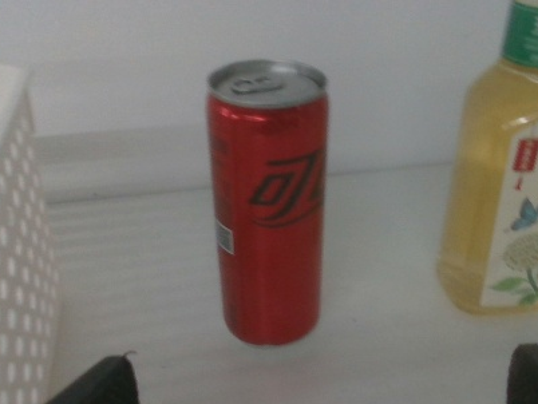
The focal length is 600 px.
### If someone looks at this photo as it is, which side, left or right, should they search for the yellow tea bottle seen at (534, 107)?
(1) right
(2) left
1

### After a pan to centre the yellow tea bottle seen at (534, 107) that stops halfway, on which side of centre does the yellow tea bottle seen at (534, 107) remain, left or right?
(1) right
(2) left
1

